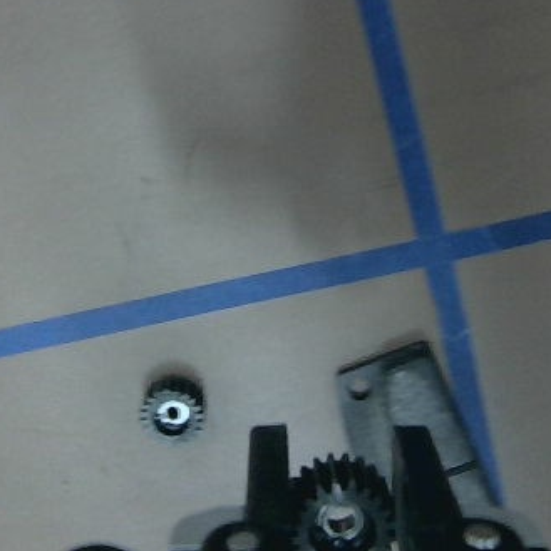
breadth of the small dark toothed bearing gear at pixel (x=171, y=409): 0.02 m
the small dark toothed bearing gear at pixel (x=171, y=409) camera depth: 0.27 m
